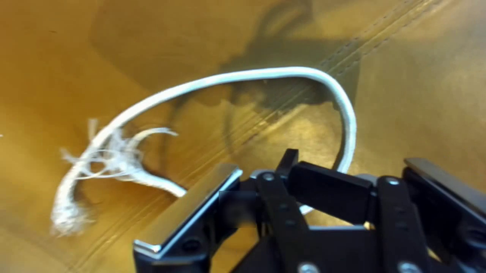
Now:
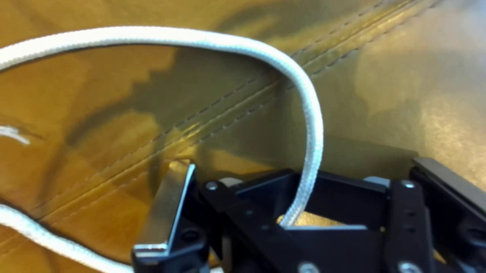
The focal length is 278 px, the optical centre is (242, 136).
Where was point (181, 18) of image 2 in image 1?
[249, 62]
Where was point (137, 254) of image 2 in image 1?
on the gripper
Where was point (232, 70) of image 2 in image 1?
[282, 88]
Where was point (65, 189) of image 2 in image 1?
[189, 171]
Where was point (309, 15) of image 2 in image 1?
[327, 48]
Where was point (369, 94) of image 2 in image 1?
[374, 90]
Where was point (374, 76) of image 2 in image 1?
[375, 78]
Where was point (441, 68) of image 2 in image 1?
[423, 66]
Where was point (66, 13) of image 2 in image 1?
[185, 70]
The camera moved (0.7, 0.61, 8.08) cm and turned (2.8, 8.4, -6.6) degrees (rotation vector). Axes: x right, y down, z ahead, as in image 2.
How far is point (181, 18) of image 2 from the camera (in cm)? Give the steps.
Same point in image 1: (249, 62)
Lens distortion: small
Without the rotation = (249, 62) rotated by (-2.8, -8.4, 6.6) degrees = (216, 75)
Shift in y = 75 − 18 = 57 px
Pixels from centre = 75 − 136 = -61 px
Depth = (focal length × move down − pixels from centre × move ahead) ÷ shift = (278 × 0.61 − (-61) × 8.08) ÷ 57 = (169.58 − (-492.88)) ÷ 57 = 662.46 ÷ 57 = 11.6 cm
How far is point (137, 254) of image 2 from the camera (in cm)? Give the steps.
Same point in image 1: it moves with the camera, so can't triangulate
Estimated depth ≈ 8.4 cm
